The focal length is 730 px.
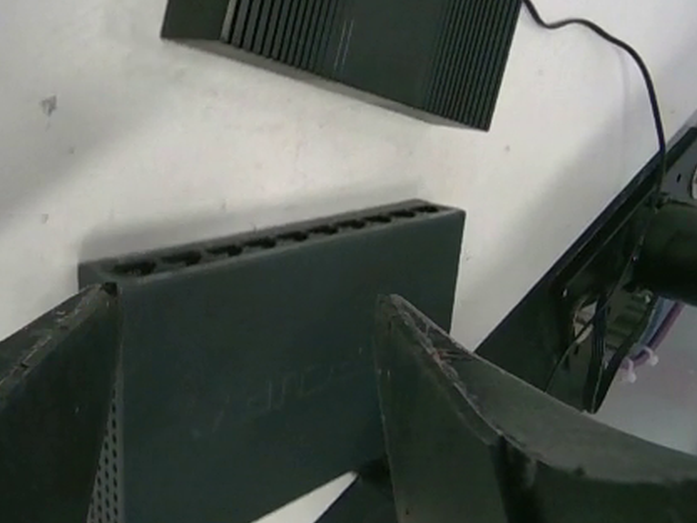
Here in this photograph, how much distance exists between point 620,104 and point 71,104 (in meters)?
0.341

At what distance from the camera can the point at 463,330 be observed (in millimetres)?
375

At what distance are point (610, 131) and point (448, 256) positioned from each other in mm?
188

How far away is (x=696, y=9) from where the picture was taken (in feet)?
1.557

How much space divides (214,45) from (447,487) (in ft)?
0.486

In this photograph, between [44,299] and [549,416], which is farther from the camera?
[44,299]

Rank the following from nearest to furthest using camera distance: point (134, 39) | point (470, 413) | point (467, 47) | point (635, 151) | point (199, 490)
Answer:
point (470, 413) → point (134, 39) → point (199, 490) → point (467, 47) → point (635, 151)

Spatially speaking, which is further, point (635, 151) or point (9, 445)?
point (635, 151)

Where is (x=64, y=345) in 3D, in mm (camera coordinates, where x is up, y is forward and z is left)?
(-13, 109, 44)

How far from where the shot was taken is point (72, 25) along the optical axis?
18.4cm

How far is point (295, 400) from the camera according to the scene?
0.256 m

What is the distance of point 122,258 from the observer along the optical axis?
21.3 cm

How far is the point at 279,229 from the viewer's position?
9.99 inches

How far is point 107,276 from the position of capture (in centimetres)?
19.8

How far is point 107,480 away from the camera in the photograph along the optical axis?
0.210 meters

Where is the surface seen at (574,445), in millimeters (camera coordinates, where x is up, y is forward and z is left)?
(-18, 76, -22)

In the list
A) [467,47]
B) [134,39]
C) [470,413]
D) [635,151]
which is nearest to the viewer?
[470,413]

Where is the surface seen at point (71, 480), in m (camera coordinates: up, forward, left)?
(-0.036, 0.115, 0.045)

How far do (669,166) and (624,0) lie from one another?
0.446 feet

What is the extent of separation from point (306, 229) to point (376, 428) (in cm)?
9.3

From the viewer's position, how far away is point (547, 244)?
0.415m

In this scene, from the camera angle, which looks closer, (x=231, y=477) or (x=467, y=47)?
(x=231, y=477)

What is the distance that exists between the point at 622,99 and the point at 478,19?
200 millimetres
